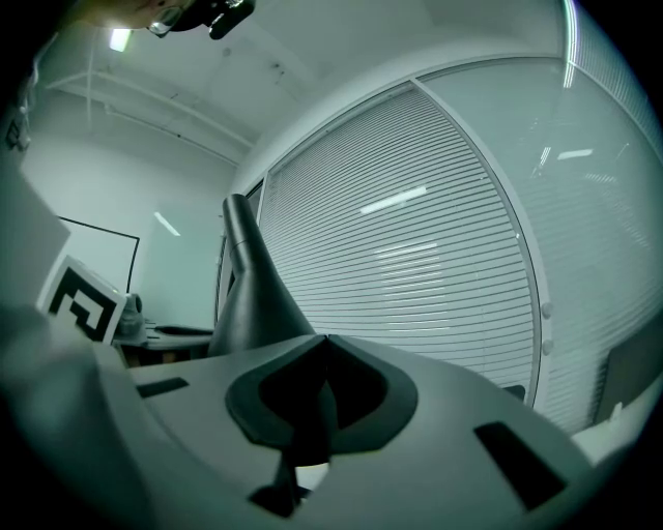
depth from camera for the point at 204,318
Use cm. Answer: 128.6
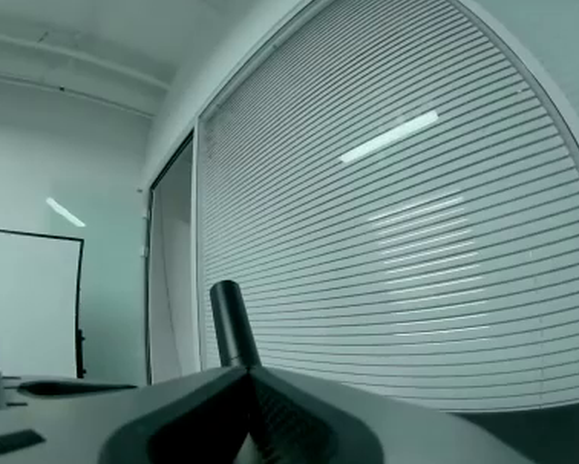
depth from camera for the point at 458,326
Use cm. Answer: 36.9
